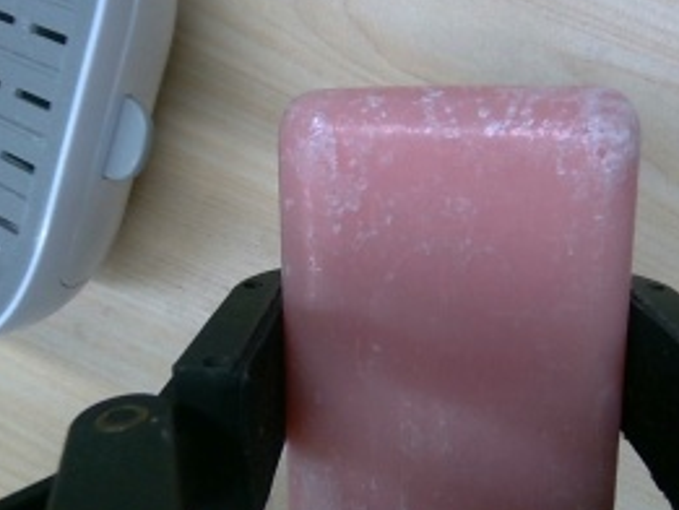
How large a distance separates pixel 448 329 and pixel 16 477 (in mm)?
203

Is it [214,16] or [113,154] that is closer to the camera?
[113,154]

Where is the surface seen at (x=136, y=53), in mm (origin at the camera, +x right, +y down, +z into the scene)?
(-47, -47, 139)

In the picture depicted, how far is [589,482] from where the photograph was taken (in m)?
0.078

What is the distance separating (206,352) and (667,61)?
0.494ft

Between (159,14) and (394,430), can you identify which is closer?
(394,430)

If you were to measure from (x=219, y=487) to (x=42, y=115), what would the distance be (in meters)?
0.119

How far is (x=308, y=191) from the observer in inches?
3.13

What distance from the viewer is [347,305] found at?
0.081 m

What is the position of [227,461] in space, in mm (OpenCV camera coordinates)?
(-14, 26, 73)

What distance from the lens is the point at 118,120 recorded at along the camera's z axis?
0.141m

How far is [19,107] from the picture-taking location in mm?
158

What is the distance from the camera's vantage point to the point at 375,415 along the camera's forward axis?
0.082 metres

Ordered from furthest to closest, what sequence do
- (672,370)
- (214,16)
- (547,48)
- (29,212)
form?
(214,16), (547,48), (29,212), (672,370)

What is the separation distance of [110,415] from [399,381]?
0.038 metres

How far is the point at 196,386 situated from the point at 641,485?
0.520 feet

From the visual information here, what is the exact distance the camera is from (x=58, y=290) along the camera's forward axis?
5.80 inches

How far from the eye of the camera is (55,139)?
13.2cm

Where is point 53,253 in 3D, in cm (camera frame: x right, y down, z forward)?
(-6.6, 0.0, 14.0)

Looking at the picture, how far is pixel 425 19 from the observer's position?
166 millimetres

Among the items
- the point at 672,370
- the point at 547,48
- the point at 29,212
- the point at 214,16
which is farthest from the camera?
the point at 214,16

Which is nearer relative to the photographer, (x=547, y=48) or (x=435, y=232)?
(x=435, y=232)
